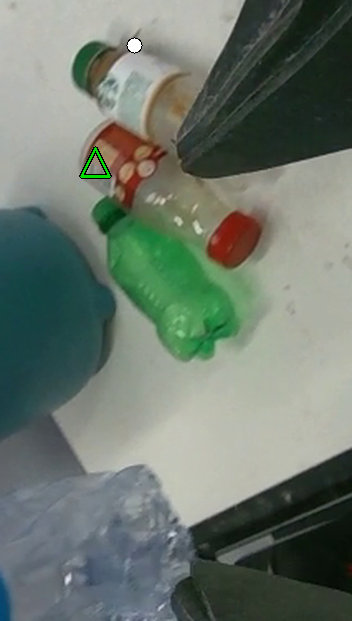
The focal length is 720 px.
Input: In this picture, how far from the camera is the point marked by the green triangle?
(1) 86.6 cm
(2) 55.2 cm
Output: 2
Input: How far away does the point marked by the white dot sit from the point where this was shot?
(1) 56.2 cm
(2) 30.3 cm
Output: 1
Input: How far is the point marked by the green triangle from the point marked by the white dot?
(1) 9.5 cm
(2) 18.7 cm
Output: 1
